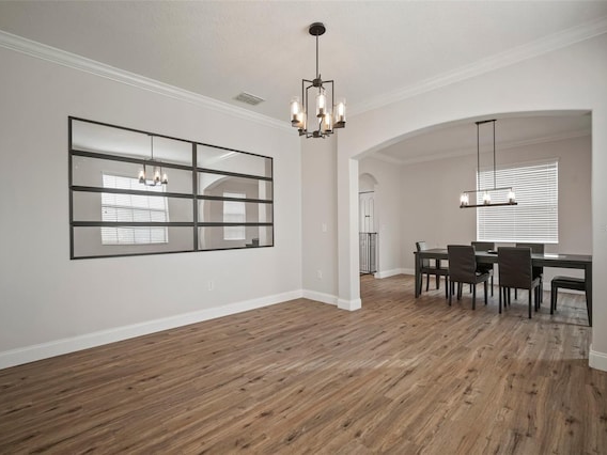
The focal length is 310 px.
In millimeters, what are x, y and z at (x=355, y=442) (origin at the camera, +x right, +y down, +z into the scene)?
(305, 1274, 1866)

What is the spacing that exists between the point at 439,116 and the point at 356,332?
2803 millimetres

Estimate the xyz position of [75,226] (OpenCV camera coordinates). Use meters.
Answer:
(-2.39, -0.01, 3.24)

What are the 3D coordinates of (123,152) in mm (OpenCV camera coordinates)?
(-2086, -873, 3593)

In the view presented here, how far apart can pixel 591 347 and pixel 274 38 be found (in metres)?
4.13

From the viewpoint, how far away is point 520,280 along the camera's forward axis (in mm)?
4555

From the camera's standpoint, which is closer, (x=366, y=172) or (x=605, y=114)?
(x=605, y=114)

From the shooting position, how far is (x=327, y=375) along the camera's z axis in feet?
8.90

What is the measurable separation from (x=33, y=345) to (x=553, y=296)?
643 centimetres

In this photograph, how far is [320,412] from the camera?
2.17 meters

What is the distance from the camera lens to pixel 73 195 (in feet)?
10.6

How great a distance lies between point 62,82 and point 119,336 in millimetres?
2776

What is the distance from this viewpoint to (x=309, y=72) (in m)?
3.62

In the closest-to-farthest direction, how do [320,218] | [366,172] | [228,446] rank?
1. [228,446]
2. [320,218]
3. [366,172]

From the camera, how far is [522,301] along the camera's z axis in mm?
5344

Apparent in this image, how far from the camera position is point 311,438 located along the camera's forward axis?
75.0 inches

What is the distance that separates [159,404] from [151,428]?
29cm

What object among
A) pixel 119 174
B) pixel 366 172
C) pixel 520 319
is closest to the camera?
pixel 119 174

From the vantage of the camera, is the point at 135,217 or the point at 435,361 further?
the point at 135,217

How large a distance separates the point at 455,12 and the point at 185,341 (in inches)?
163

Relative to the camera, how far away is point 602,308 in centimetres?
286

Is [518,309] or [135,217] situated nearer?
[135,217]

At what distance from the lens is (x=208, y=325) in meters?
4.08
